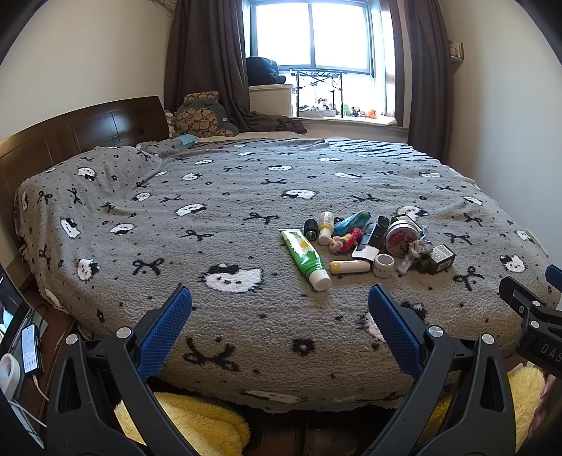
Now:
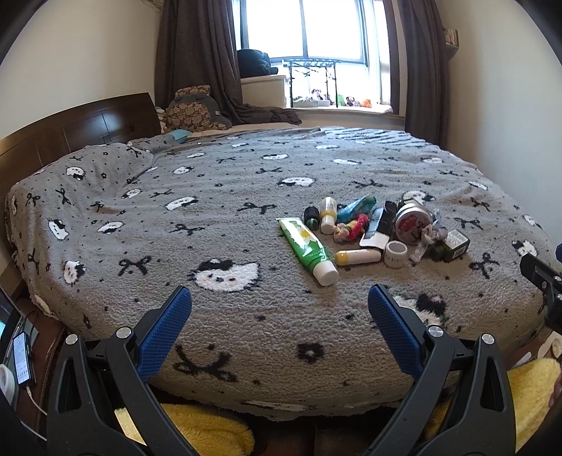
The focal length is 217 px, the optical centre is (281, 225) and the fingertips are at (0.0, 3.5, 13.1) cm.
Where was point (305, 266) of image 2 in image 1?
[302, 273]
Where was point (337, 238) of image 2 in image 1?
[332, 249]
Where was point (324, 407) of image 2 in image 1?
[315, 399]
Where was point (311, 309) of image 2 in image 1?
[305, 310]
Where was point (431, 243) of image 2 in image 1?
[417, 257]
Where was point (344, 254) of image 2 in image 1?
[337, 264]
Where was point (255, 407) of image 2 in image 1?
[253, 398]
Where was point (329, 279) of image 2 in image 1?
[323, 285]
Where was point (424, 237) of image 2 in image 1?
[411, 251]
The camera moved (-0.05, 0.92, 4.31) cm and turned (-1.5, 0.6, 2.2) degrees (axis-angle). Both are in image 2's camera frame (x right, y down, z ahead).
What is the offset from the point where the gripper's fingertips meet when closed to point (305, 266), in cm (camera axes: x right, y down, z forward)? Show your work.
Same point in image 1: (302, 273)
Lens distortion: small
With the camera's turn undone = (302, 273) rotated by (1.5, -0.6, -2.2) degrees = (301, 266)
Disparity in x = 301 - 305 = -4 px, too small to triangulate
Estimated depth ≈ 29.7 cm
Right of the camera = (x - centre x) · depth / focal length = (305 - 281) · 29.7 / 217 = 3.3 cm
Down from the camera = (y - centre y) · depth / focal length = (266 - 225) · 29.7 / 217 = 5.6 cm
From the fingertips = (right, down, depth) - fingertips = (3.3, 5.6, 29.7) - (0.0, 3.5, 13.1) = (3.3, 2.1, 16.6) cm
Between the fingers? no
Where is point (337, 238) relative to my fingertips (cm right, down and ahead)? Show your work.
Same point in image 1: (332, 249)
Lens distortion: small
With the camera's turn undone = (332, 249) rotated by (1.5, -0.6, -2.2) degrees = (330, 241)
Disparity in x = 330 - 337 = -7 px, too small to triangulate
Estimated depth ≈ 33.1 cm
Right of the camera ≈ 8.7 cm
Down from the camera ≈ 2.0 cm
From the fingertips = (right, down, depth) - fingertips = (8.7, 2.0, 33.1) - (0.0, 3.5, 13.1) = (8.7, -1.5, 20.0) cm
Between the fingers? no
